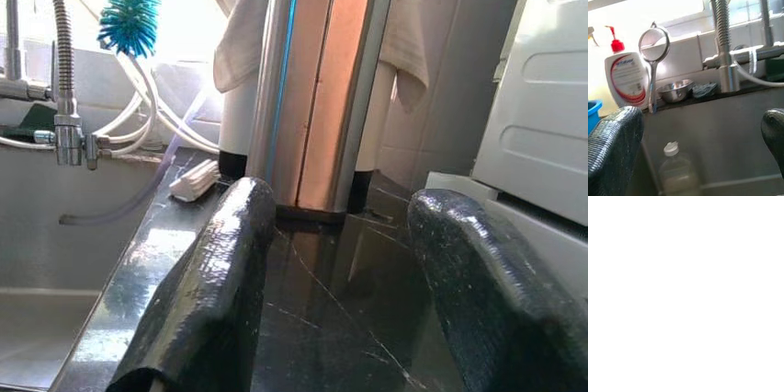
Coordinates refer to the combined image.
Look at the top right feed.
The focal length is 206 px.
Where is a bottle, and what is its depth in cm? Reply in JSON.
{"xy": [679, 183], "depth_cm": 41.9}
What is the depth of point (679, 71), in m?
0.468
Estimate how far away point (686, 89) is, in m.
0.435
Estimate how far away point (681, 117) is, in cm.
43.7
